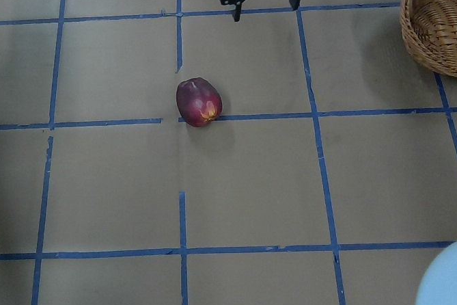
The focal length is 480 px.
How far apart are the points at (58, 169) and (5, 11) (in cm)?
38.1
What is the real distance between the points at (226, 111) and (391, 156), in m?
0.299
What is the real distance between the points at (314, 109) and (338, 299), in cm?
32.8
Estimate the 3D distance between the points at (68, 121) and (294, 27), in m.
0.480
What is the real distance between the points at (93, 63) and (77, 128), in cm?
14.0
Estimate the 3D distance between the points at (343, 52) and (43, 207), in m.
0.630
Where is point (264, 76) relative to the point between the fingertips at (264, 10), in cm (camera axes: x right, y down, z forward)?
3.7, 8.1, 18.6
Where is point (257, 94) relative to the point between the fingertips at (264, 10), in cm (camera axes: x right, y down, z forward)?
2.1, 11.5, 17.3
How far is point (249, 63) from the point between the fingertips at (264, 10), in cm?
21.1
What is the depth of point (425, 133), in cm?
84.4
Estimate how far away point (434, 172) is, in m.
0.822
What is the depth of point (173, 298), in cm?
75.9
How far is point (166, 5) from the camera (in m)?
0.991
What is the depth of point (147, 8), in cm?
99.3
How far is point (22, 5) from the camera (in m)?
1.017
